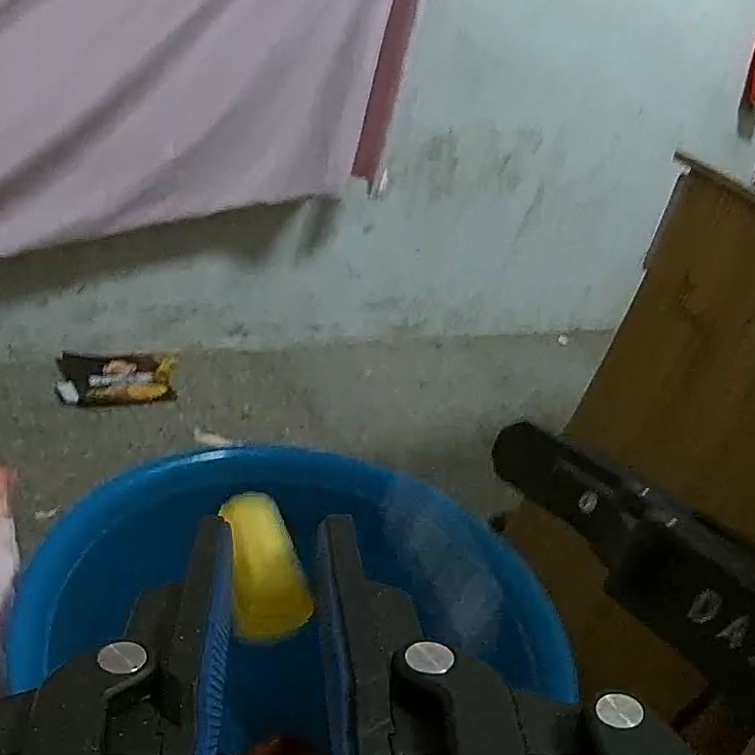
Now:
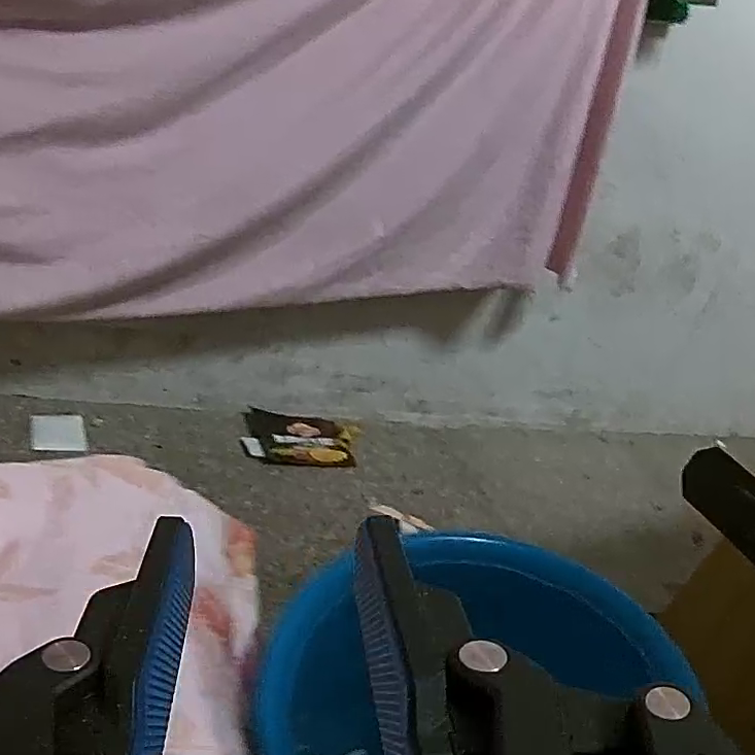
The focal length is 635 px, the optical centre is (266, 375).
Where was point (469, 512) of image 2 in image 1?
[300, 431]
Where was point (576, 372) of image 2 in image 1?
[400, 280]
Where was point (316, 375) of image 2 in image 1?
[125, 310]
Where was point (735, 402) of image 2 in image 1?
[574, 296]
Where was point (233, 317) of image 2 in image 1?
[32, 261]
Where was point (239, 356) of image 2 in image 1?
[44, 301]
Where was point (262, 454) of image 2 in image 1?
[77, 399]
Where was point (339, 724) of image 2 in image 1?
hidden
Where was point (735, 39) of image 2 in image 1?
out of view
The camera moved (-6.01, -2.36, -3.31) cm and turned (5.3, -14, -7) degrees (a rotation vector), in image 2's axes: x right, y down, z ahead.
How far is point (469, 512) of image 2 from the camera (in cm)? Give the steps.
In image 1: (300, 431)
Lens distortion: too large to triangulate
Estimated depth ≈ 114.3 cm
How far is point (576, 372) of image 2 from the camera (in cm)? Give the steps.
In image 1: (400, 280)
Lens distortion: too large to triangulate
Estimated depth ≈ 138.5 cm
